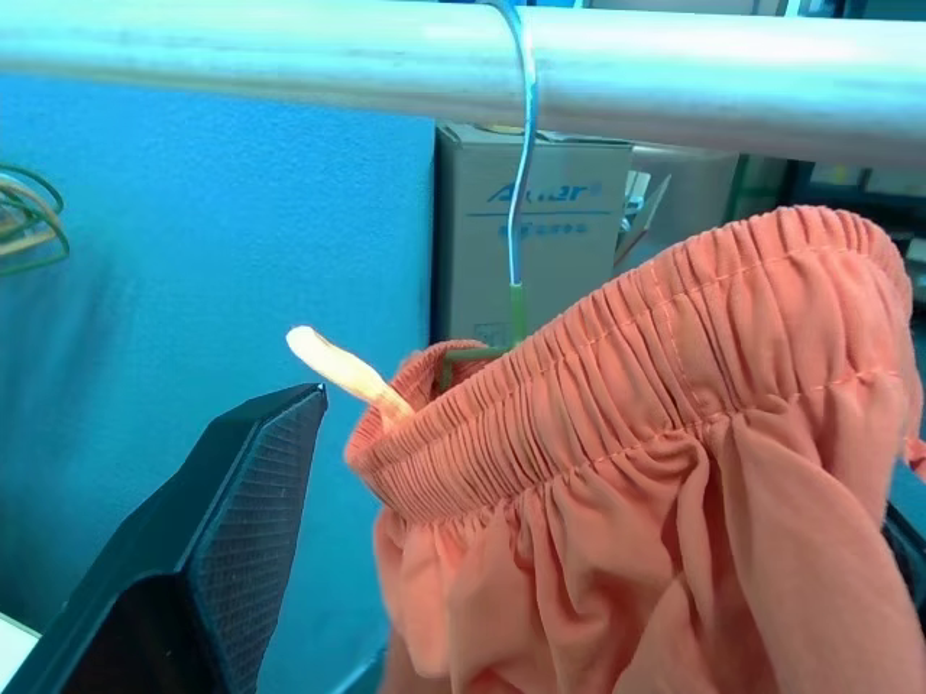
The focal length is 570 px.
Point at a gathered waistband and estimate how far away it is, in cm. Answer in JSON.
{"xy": [779, 304], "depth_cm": 7.7}
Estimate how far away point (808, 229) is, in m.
0.077
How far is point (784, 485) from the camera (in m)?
0.070
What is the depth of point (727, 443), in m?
0.078
